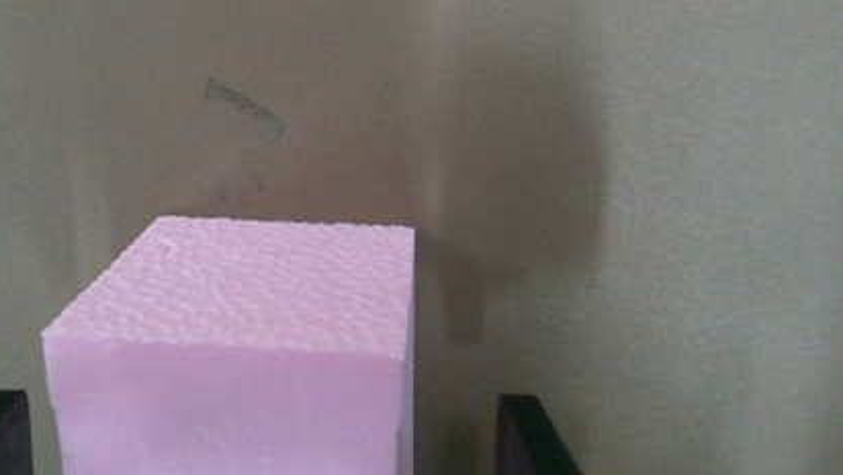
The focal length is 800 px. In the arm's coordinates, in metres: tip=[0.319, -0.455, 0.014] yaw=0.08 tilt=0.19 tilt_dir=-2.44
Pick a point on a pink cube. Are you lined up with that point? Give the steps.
Pink cube: at (232, 367)
Going straight down, the gripper lands at: (263, 439)
Gap right in the image ~ 0.005 m, after correcting for the viewing angle (in raw pixels, the point is left of the landing spot)
Gap up in the image ~ 0.036 m
Image right, in the arm's axes = (cos(yaw), sin(yaw)) = (cos(0.08), sin(0.08)) = (0.997, 0.080)
Image up, in the arm's axes = (-sin(yaw), cos(yaw)) = (-0.080, 0.997)
Move = gap right * image right + gap up * image up = 0.005 * (0.997, 0.080) + 0.036 * (-0.080, 0.997) = (0.002, 0.036) m
Goal = tip + move = (0.319, -0.455) + (0.002, 0.036) = (0.321, -0.419) m
Length of the move = sqrt(0.002**2 + 0.036**2) = 0.036 m
Lined up (within 0.02 m)? 0.036 >= 0.02, so no
